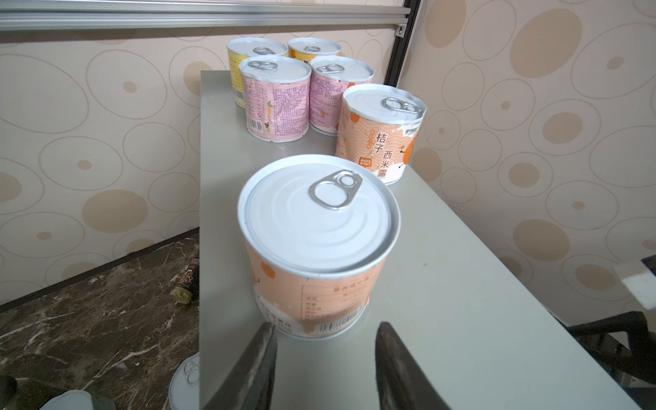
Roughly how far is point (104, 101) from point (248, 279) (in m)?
0.443

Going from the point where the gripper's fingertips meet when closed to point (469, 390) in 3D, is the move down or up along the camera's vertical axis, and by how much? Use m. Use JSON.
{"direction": "down", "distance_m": 0.038}

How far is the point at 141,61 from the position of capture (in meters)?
0.378

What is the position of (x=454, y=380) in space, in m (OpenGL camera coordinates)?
(0.068, -0.085, -0.120)

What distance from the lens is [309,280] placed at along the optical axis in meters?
0.082

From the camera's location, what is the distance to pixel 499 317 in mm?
145

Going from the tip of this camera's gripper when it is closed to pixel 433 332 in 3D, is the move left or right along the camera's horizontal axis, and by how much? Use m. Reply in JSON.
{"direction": "right", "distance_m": 0.065}

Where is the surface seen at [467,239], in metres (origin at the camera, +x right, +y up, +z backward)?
(0.117, -0.026, -0.187)

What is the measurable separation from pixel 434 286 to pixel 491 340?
39 mm

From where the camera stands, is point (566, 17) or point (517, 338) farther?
point (566, 17)

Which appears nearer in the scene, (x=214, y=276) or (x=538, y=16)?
(x=214, y=276)

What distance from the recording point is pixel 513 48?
1.594 feet

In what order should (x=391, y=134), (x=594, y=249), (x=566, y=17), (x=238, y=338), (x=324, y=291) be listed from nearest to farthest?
(x=324, y=291) < (x=238, y=338) < (x=391, y=134) < (x=566, y=17) < (x=594, y=249)

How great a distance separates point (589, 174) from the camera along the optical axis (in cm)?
45.7

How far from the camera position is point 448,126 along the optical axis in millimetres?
647

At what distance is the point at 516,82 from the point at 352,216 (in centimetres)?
62.2

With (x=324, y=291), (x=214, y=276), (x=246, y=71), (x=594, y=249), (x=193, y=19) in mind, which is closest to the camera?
(x=324, y=291)

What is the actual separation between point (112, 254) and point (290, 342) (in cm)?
62.2

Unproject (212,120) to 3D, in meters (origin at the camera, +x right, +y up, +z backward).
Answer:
(-0.136, 0.096, -0.277)

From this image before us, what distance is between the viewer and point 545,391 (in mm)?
120

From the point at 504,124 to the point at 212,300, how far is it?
0.677 meters

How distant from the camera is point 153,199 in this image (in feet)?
1.707

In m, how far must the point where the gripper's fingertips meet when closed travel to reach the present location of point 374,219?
0.051

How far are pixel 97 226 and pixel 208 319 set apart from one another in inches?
21.35

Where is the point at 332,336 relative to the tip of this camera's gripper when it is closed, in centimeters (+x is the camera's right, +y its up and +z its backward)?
(0.5, -1.6, -3.1)

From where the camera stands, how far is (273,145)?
0.839ft
